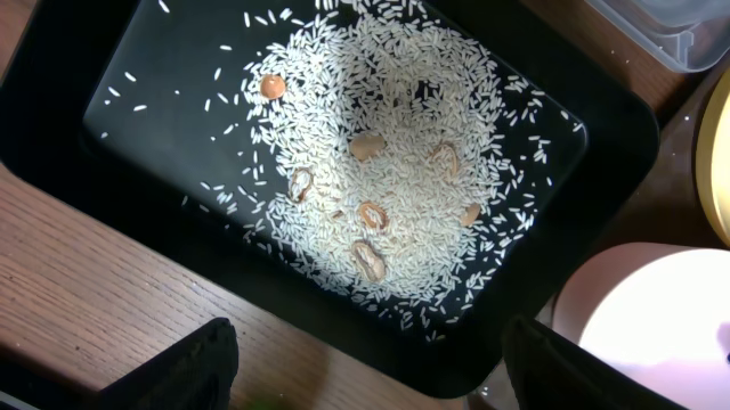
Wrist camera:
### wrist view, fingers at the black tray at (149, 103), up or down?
up

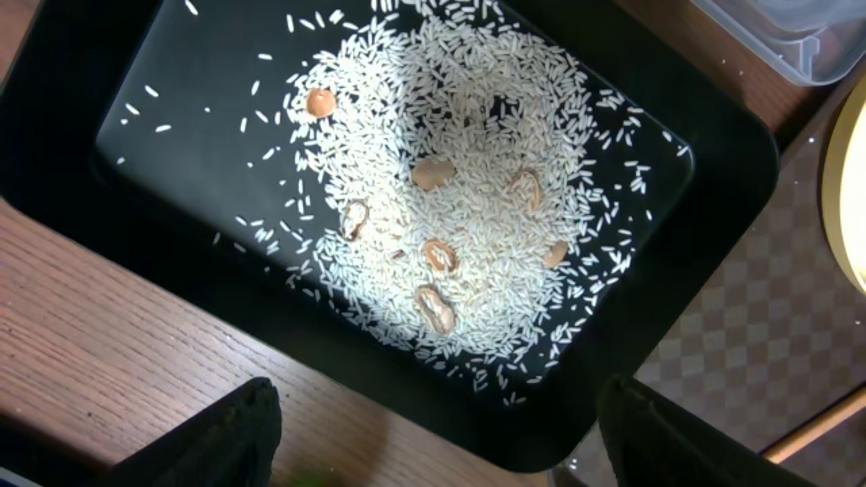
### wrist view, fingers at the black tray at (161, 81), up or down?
up

